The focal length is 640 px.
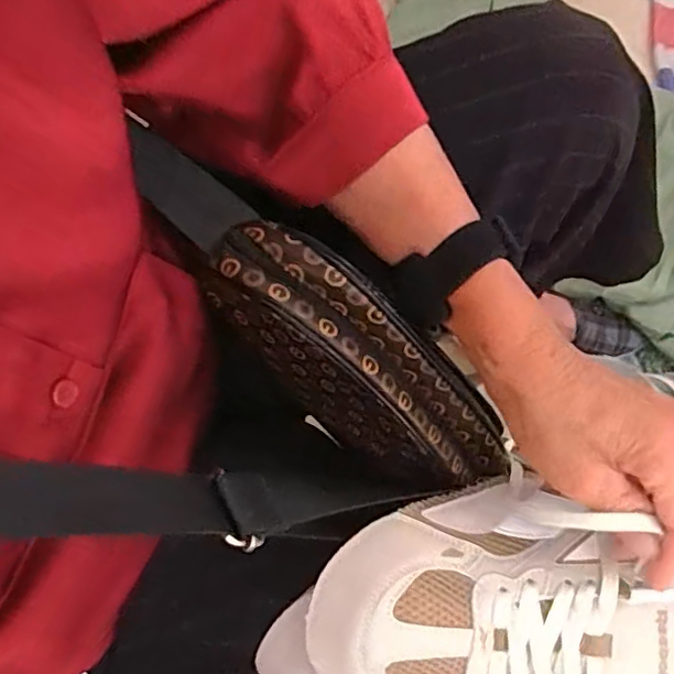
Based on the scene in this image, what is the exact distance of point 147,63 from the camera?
0.993ft

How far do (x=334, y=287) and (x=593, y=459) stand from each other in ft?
0.469

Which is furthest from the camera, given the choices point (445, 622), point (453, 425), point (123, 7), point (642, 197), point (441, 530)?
point (642, 197)

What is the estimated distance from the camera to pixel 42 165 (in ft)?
0.800

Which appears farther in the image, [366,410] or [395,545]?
[366,410]

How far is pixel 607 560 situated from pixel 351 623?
13.4cm

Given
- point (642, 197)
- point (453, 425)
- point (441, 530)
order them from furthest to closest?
point (642, 197) > point (453, 425) > point (441, 530)

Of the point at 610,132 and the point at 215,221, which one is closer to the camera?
the point at 215,221

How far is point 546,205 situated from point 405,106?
0.133 meters

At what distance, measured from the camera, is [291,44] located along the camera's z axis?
0.970 ft

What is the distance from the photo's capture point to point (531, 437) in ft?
0.919

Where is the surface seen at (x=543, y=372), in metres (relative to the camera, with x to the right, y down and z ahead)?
(0.091, 0.016, 0.275)

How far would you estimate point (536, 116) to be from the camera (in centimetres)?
37.3

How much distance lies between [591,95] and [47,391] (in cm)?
32.9

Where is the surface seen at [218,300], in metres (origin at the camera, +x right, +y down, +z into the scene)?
(-0.068, -0.021, 0.378)

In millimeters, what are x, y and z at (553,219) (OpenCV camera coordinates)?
(144, -77, 422)

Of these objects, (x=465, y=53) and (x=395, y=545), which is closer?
(x=395, y=545)

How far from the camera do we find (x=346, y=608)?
0.289 meters

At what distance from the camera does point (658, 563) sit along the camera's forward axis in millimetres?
284

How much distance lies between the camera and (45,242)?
25.1cm

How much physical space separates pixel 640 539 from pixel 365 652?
0.138 metres

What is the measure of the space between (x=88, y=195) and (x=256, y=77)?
0.099m

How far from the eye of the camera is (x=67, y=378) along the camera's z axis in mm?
276
